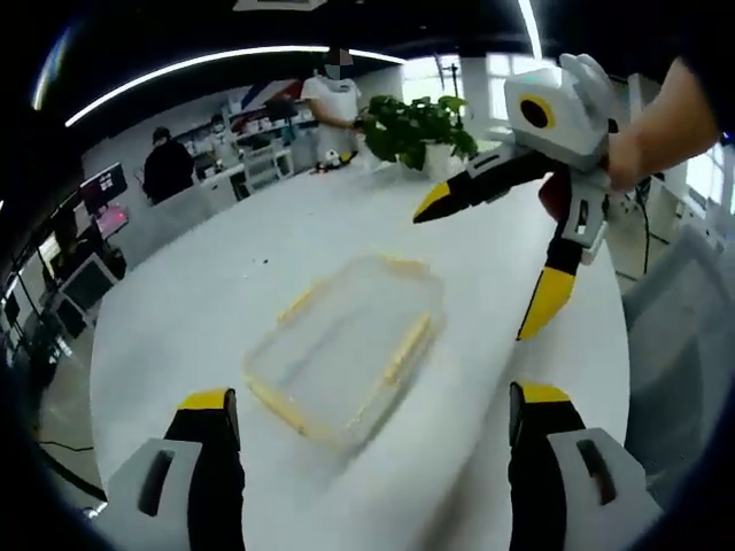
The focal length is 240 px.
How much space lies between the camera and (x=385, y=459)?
15.6cm

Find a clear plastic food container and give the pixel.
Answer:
(343,343)

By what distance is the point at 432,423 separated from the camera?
17.7cm

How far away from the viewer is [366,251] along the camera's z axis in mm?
407

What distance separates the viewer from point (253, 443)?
0.17 meters

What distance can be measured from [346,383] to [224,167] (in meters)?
4.01

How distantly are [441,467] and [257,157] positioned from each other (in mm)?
3042

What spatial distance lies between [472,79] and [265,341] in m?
5.62

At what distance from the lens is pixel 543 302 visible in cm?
11.8

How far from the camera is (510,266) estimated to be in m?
0.33

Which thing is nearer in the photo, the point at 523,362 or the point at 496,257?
the point at 523,362

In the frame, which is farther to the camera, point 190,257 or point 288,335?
point 190,257

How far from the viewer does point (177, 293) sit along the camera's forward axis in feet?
1.27

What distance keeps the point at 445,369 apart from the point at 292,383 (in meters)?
0.15

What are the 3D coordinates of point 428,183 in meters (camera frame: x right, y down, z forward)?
(0.164, -0.276, 0.677)

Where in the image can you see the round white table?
(184, 310)

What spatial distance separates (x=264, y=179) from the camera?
2.55 meters

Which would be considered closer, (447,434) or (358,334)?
(447,434)

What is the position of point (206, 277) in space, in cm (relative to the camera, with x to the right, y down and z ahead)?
(-34.6, 0.3, 41.8)

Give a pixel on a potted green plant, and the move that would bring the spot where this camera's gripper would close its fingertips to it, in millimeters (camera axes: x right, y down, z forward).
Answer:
(419,121), offset (136, -499, 471)
